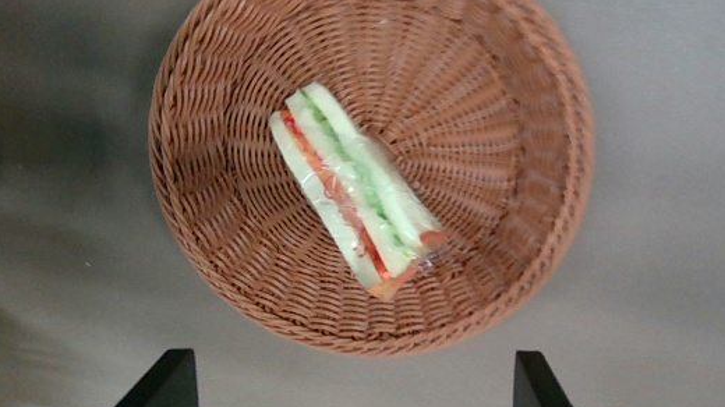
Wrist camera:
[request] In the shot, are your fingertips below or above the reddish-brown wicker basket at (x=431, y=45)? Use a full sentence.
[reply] The fingertips appear below the reddish-brown wicker basket at (x=431, y=45) in the shot.
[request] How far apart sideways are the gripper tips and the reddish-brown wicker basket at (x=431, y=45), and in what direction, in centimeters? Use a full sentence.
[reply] The lateral offset of the reddish-brown wicker basket at (x=431, y=45) from the gripper fingertips is 4 cm right.
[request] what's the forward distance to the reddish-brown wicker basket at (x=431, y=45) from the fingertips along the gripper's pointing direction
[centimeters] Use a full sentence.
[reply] Ignoring sideways offset, the reddish-brown wicker basket at (x=431, y=45) is ahead of the fingertips along the approach axis by 23 cm.
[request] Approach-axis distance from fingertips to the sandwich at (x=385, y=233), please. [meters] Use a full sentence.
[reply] The gripper's remaining advance to be level with the sandwich at (x=385, y=233) is 0.14 m.
